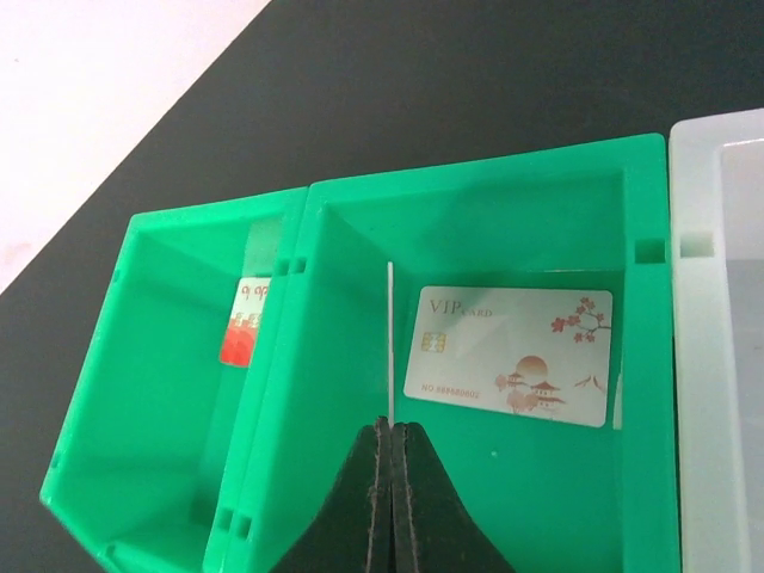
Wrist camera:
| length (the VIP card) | 84 mm |
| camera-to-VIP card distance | 198 mm |
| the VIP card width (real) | 54 mm |
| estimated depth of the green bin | 194 mm |
